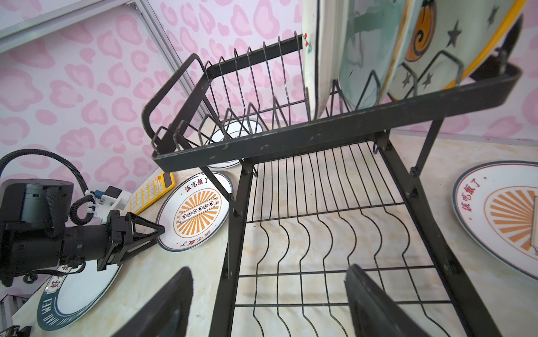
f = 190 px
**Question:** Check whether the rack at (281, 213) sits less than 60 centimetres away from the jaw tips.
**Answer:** yes

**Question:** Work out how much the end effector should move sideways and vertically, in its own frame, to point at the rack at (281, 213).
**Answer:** right 3.0 centimetres, down 15.0 centimetres

